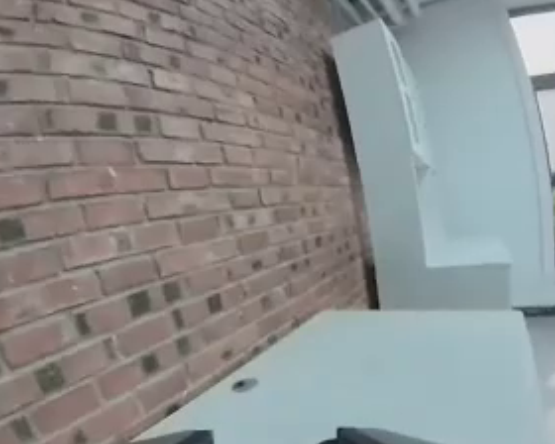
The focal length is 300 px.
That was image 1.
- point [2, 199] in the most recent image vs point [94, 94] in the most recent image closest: Point [2, 199] in the most recent image.
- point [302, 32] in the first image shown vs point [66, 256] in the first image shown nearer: Point [66, 256] in the first image shown.
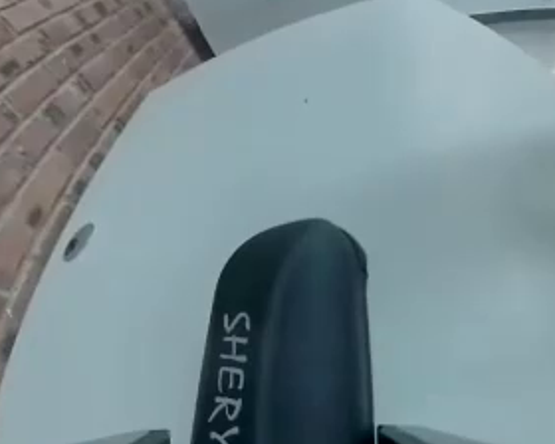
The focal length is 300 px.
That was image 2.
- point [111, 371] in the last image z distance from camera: 0.188 metres.
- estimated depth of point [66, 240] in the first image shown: 0.425 metres.
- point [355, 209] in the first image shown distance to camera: 1.430 metres.
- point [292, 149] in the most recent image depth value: 0.273 metres.
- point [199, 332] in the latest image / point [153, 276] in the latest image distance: 0.080 metres.
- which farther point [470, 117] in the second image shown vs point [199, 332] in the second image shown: Point [470, 117] in the second image shown.
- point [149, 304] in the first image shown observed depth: 0.522 metres.
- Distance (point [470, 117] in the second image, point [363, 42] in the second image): 0.237 metres.
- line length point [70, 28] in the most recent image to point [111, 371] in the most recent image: 0.667 metres.
